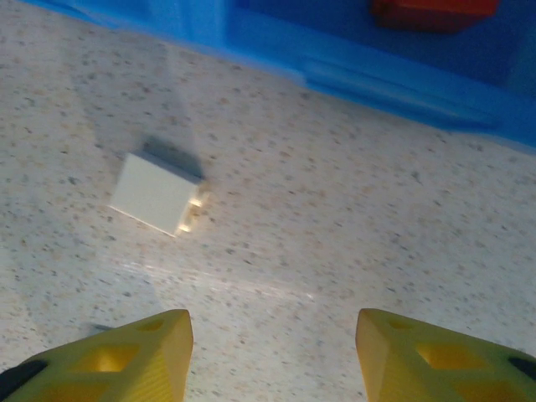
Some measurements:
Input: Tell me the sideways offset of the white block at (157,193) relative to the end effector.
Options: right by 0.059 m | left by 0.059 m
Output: left by 0.059 m
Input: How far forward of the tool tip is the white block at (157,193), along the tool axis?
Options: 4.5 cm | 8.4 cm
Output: 8.4 cm
